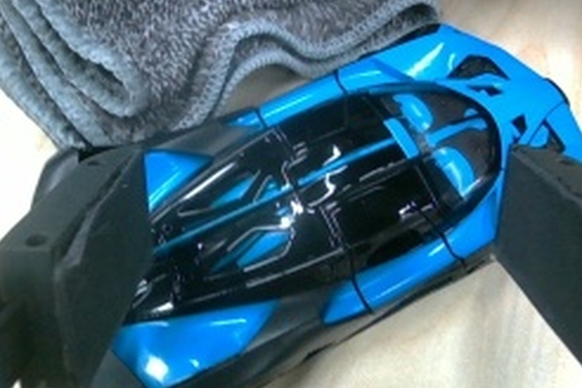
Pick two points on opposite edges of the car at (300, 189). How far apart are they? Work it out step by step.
Physical size ~ 6.1 cm
Edges: (261, 104), (364, 328)
Size in pixels = sqrt((364 - 261)**2 + (328 - 104)**2) = 247 px
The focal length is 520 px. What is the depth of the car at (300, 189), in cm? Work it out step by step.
Depth = focal length * physical size / size in pixels = 520 * 6.1 / 247 = 12.8 cm
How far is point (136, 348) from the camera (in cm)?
9.6
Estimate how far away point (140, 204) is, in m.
0.088
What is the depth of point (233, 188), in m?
0.121
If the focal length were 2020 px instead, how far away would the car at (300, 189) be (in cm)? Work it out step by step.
Depth = focal length * physical size / size in pixels = 2020 * 6.1 / 247 = 49.9 cm
